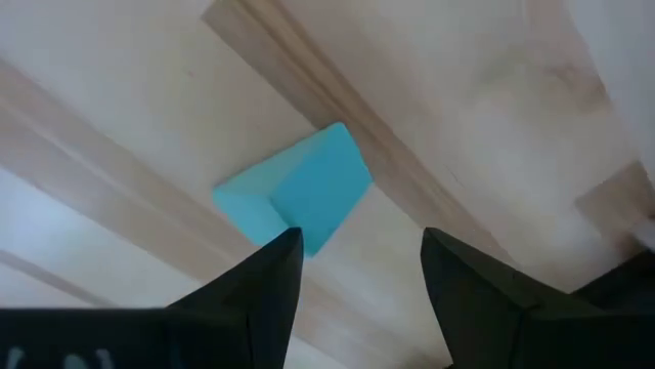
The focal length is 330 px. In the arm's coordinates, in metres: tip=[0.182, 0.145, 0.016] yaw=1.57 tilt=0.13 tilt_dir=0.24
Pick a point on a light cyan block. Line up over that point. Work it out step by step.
Light cyan block: at (297, 190)
Spot straight below the gripper: (357, 205)
Gap right in the picture ≈ -0.021 m
Gap up in the picture ≈ 0.016 m
Picture right, in the arm's axes = (cos(yaw), sin(yaw)) = (cos(1.57), sin(1.57)) = (0.001, 1.000)
Picture up, in the arm's axes = (-sin(yaw), cos(yaw)) = (-1.000, 0.001)
Move = gap right × picture right + gap up × picture up = -0.021 × (0.001, 1.000) + 0.016 × (-1.000, 0.001) = (-0.016, -0.021) m
New position = tip + move = (0.182, 0.145) + (-0.016, -0.021) = (0.166, 0.124) m
Distance to move = √((-0.016)² + (-0.021)²) = 0.026 m
Lined up already (within 0.02 m)? 0.026 ≥ 0.02, so no
